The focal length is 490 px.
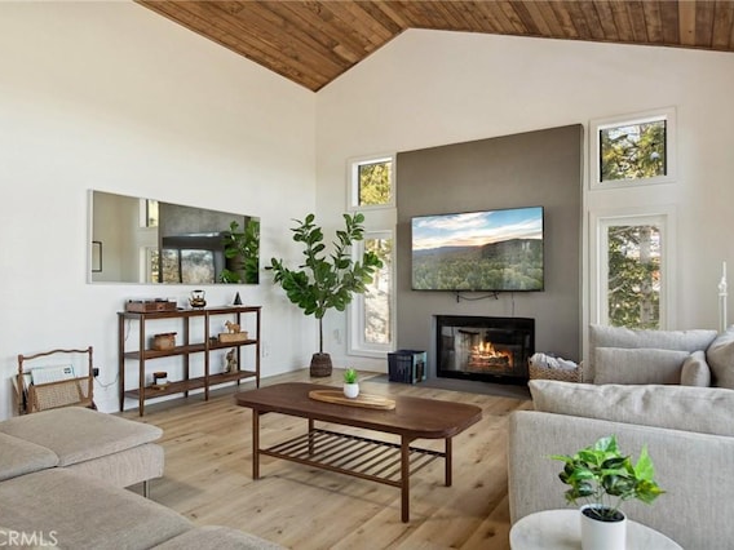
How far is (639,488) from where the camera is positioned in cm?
129

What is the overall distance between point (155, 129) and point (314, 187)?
8.58 feet

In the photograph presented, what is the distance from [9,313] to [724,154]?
254 inches

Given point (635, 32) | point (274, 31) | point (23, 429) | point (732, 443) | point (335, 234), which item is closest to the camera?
point (732, 443)

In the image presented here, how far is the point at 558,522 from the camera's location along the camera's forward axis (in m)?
1.51

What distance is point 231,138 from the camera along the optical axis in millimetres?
5940

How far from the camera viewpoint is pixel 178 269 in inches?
206

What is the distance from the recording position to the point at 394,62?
659 centimetres

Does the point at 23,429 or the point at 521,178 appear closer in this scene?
the point at 23,429

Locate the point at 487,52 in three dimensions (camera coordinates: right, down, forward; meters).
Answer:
(1.45, -2.68, 5.89)

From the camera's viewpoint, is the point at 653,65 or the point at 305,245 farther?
the point at 305,245

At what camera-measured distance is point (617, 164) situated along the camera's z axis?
523 cm

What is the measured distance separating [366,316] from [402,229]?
139 cm

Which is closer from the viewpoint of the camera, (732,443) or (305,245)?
(732,443)

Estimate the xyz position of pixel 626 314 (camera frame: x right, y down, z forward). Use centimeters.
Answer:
(273, 42, 518)

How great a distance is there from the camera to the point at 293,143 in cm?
689

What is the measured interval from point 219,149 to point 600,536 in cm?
552

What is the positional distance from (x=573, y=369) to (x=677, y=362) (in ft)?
6.81

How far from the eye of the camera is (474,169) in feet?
19.5

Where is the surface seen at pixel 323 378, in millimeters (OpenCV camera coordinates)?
(-558, 1335, 6282)

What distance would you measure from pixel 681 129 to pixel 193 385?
552 centimetres

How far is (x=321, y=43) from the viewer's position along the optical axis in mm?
6212

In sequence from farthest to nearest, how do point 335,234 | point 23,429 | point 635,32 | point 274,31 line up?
point 335,234
point 274,31
point 635,32
point 23,429
